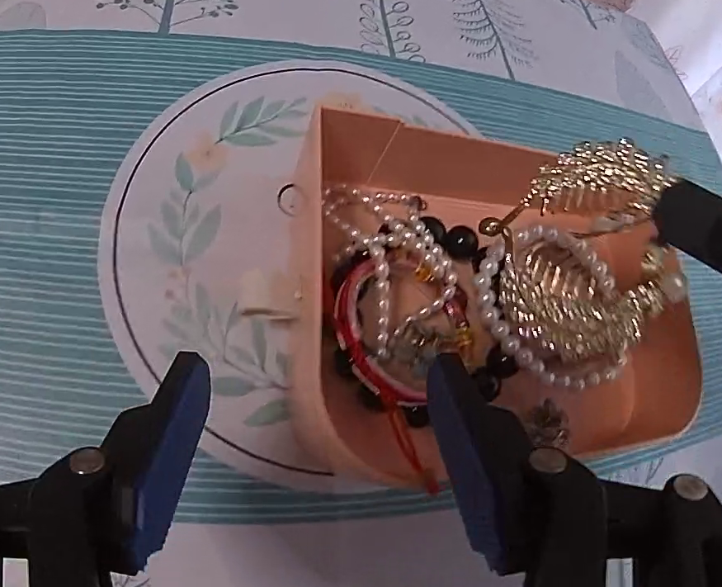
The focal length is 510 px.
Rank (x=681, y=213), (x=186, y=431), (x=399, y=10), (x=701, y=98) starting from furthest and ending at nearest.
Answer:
(x=701, y=98) → (x=399, y=10) → (x=681, y=213) → (x=186, y=431)

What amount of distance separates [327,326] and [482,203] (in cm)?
10.4

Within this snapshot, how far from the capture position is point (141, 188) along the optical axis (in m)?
0.198

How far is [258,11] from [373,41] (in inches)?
2.71

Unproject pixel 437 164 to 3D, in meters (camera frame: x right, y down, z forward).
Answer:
(0.033, -0.054, 0.210)

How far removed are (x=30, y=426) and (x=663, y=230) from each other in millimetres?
224

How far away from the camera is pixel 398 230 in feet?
0.656

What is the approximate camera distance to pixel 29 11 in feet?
0.687

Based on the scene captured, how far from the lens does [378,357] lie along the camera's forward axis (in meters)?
0.190

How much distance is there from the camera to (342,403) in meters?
0.188

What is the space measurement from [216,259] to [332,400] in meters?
0.072

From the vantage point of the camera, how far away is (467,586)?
0.593 ft

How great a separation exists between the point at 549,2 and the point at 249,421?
1.231ft

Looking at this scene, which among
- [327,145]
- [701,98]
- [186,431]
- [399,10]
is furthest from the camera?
[701,98]

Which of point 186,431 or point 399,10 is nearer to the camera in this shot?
point 186,431

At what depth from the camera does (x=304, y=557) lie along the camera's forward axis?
169mm

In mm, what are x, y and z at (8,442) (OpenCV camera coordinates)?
(-128, 60, 150)

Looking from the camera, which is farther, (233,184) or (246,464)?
(233,184)

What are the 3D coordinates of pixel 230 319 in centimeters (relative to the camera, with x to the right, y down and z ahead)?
(-5.0, 1.0, 19.2)

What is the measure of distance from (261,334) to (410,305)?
2.40 inches

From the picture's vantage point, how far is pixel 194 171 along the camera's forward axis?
20.8 centimetres

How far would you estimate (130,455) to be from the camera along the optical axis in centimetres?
8.0
